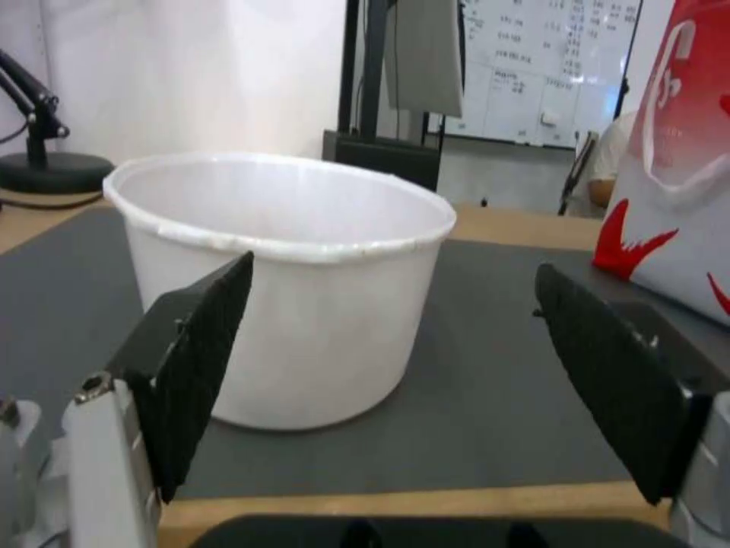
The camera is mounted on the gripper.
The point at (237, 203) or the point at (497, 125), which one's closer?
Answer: point at (237, 203)
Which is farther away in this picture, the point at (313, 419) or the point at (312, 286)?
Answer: point at (313, 419)
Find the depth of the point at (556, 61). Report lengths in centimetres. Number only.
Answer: 275.1
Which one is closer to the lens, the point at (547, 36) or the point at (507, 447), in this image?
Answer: point at (507, 447)
